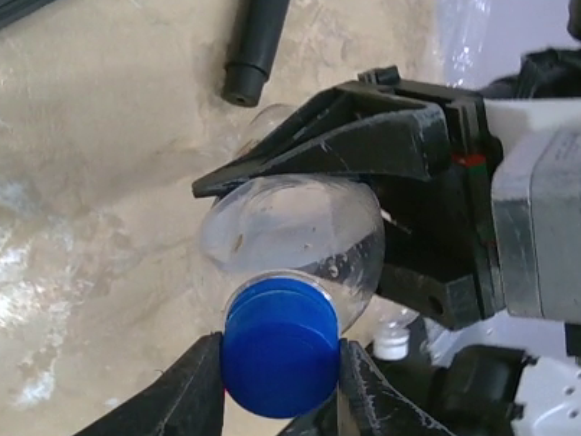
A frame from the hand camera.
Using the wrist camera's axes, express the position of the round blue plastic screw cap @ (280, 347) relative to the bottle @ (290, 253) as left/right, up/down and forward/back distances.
1 millimetre to the left; 21 millimetres down; 51 millimetres back
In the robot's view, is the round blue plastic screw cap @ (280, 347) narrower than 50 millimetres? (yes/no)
yes
